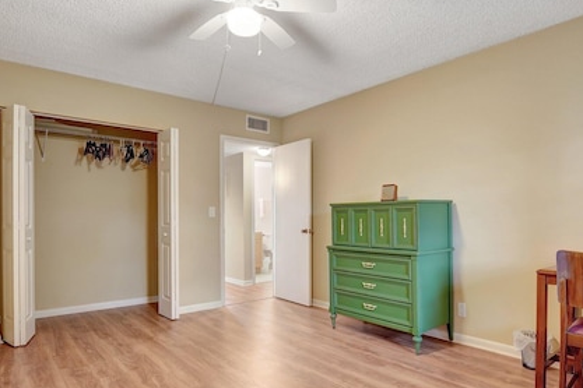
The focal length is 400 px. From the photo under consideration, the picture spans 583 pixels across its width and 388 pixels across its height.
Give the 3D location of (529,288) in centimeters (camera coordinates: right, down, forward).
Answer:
(182, 72, 283)

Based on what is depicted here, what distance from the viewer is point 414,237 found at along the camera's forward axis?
3.14m

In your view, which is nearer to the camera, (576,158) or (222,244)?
(576,158)

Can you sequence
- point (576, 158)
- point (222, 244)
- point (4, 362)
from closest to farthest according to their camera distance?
point (576, 158) < point (4, 362) < point (222, 244)

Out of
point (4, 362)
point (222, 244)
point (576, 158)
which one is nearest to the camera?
point (576, 158)

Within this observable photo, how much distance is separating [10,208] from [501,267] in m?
4.14

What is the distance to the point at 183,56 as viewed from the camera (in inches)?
146

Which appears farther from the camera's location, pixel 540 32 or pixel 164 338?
pixel 164 338

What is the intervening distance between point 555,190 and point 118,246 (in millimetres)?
4880

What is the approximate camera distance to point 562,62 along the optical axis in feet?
9.05

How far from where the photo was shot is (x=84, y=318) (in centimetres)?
459

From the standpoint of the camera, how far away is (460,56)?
134 inches

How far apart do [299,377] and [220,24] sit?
2361mm

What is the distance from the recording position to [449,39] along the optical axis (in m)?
3.12

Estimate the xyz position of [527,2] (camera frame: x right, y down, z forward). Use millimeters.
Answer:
(1555, -1254, 2543)

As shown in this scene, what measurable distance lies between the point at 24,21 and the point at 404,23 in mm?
2730

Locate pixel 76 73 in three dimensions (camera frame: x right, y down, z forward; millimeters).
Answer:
(-2064, -1159, 4220)

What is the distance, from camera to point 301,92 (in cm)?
457

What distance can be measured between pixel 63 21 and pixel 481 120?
327 centimetres

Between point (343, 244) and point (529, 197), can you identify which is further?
point (343, 244)

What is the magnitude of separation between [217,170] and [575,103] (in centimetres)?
378

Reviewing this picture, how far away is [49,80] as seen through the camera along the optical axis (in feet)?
13.6

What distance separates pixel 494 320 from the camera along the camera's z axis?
303cm
